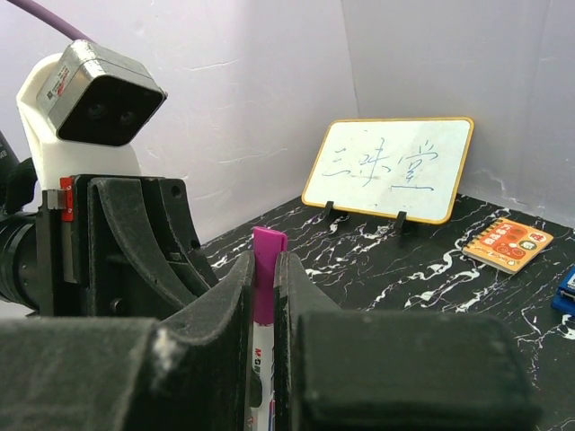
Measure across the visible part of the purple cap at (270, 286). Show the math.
Actual span ~ 4.1 cm
Endpoints: (270, 229), (270, 324)
Span in pixels = 324 - 229 = 95 px
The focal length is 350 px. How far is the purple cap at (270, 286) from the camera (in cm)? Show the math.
Distance = focal length * actual span / span in pixels = 350 * 4.1 / 95 = 15.1 cm
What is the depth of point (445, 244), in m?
0.56
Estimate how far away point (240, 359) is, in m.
0.07
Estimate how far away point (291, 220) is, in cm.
74.8
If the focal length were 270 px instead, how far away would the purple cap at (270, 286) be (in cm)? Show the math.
Distance = focal length * actual span / span in pixels = 270 * 4.1 / 95 = 11.7 cm
